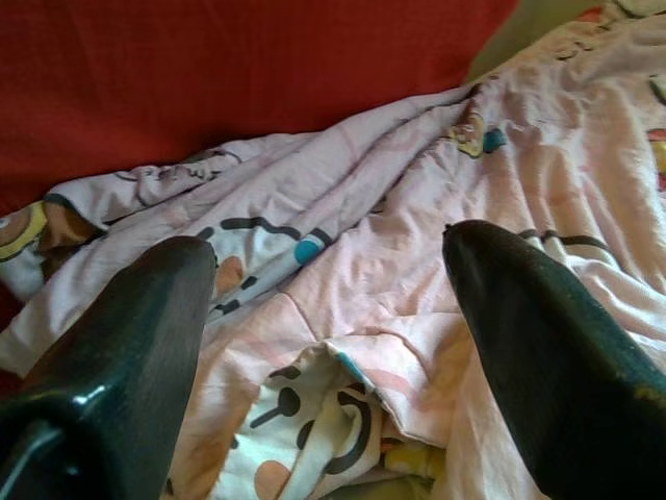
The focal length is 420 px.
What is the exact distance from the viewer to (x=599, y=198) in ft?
1.542

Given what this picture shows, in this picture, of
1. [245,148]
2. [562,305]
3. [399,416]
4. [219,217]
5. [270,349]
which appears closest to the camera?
[562,305]

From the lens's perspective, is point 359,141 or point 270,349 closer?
point 270,349

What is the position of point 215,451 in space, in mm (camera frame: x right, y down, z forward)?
(-79, 143, 290)

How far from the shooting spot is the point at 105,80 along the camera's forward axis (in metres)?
0.317

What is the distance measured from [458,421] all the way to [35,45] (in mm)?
368

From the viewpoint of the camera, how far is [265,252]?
1.283 feet

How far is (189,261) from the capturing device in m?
0.085

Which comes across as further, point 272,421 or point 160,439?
point 272,421

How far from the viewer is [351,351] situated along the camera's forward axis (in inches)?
11.09

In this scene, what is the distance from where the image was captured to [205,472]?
0.937ft

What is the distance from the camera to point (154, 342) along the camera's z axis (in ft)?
0.208

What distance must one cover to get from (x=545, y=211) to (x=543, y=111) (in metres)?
0.200

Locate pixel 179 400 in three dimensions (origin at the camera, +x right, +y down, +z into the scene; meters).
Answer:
(-0.028, 0.028, 0.077)

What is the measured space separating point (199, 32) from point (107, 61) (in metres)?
0.071

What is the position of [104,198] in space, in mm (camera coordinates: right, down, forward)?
(-210, -46, 387)

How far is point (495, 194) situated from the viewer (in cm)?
48.7

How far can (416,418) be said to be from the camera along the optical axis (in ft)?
0.929

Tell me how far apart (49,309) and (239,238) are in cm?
17.1

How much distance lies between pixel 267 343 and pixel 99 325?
0.283 metres

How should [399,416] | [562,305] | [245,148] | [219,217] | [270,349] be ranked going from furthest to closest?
[245,148], [219,217], [270,349], [399,416], [562,305]

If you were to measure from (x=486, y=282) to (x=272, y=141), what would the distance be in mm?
421

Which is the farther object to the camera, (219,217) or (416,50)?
(416,50)
